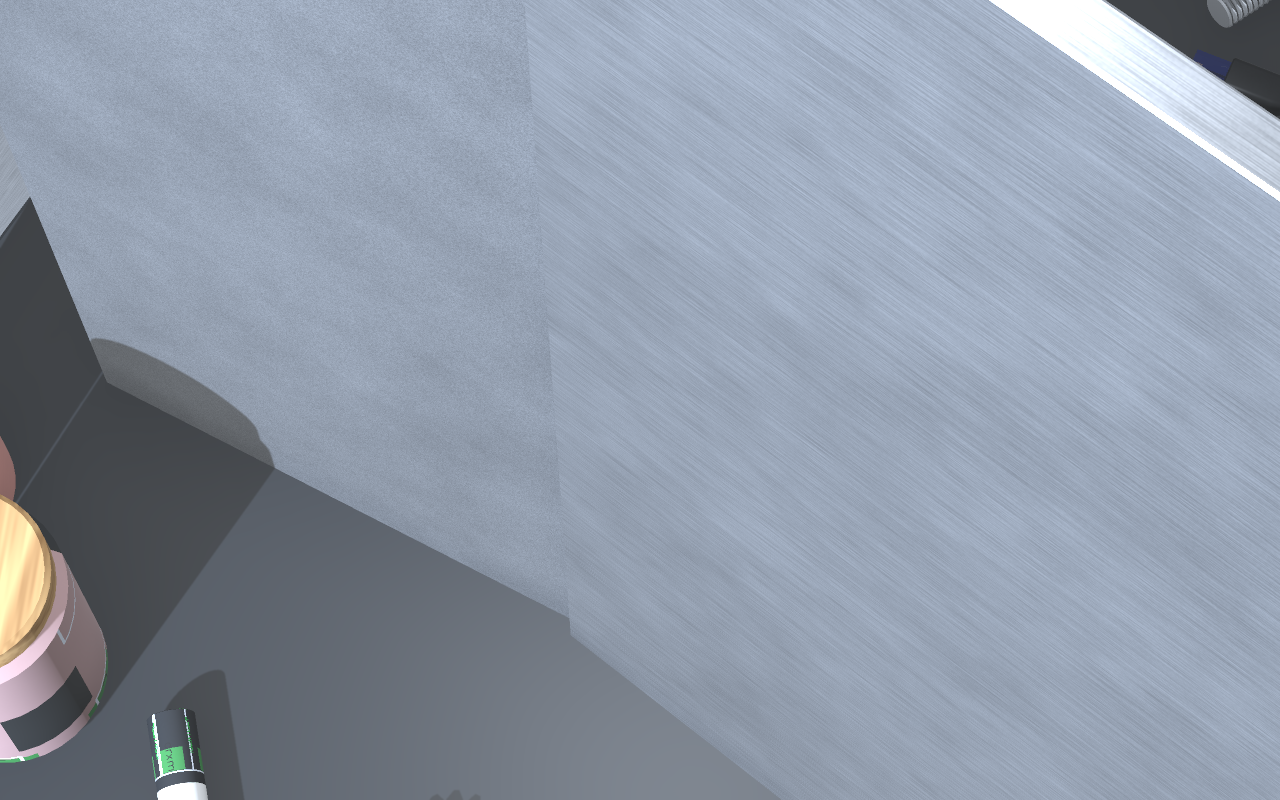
Prompt: farther from camera: point (639, 47) than point (47, 673)? True or false?
Response: false

Prompt: Is the gap between the camera and the plug seen at (1245, 79) smaller than 30 in? True or false?
Response: false

Prompt: What is the direct line distance between point (174, 109) and the plug seen at (1245, 79)? (Unit: inches)
Response: 20.3 in

Prompt: Which is closest to the camera between point (174, 109) and point (1266, 140)?
Response: point (1266, 140)

Prompt: Distance of point (619, 434) from the lens? (Unit: inches)
Response: 38.7 in

Prompt: What's the range from the camera to point (595, 794)? (Unit: inches)
Response: 47.5 in

Prompt: What's the distance to point (745, 666) from the camera position? (Unit: inches)
Response: 43.0 in

